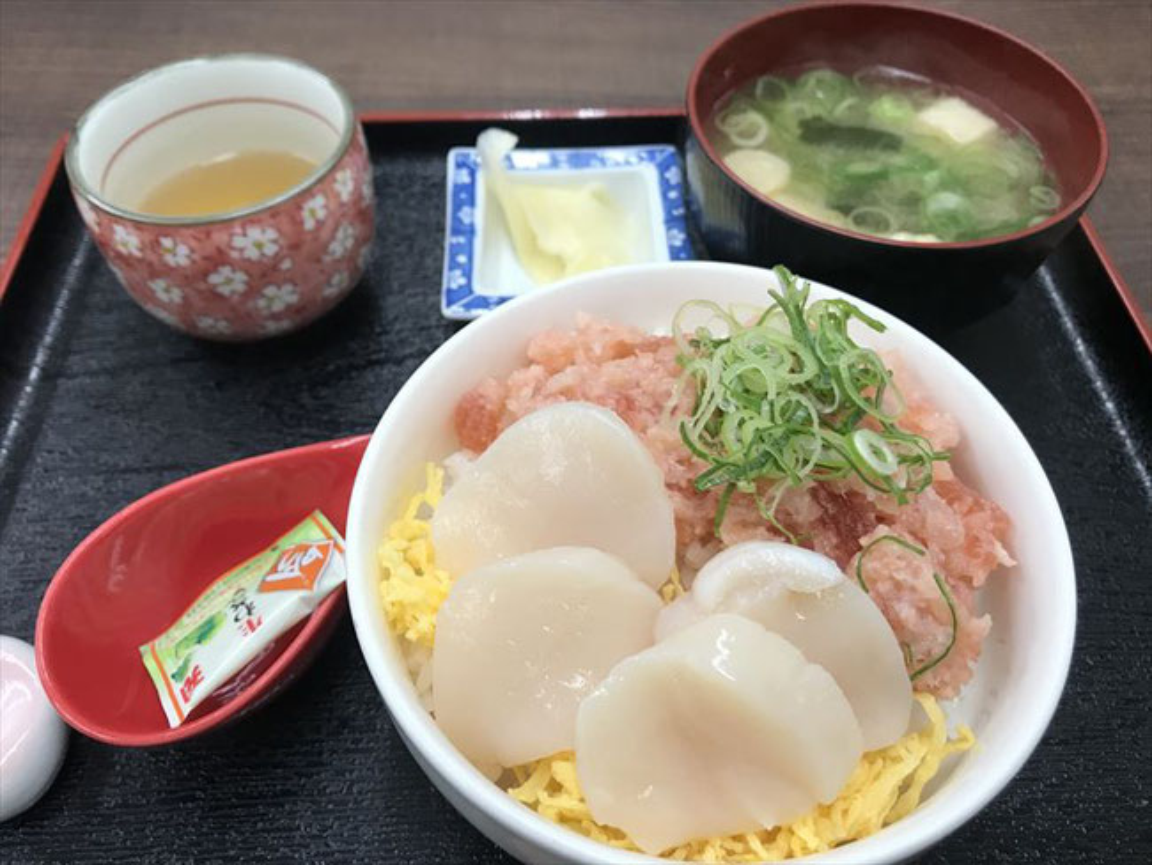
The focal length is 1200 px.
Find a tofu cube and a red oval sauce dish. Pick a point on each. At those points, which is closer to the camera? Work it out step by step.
Tofu cube: pixel (956, 119), depth ≈ 37.8 cm
Red oval sauce dish: pixel (171, 578), depth ≈ 28.8 cm
Compare the depths: 28.8 < 37.8
Closer to the camera: red oval sauce dish
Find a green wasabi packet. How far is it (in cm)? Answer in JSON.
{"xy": [243, 615], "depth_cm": 27.0}
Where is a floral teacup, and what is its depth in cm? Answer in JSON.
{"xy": [238, 243], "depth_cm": 30.9}
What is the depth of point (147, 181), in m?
0.348
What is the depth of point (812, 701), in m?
0.217
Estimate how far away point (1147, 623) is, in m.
0.294
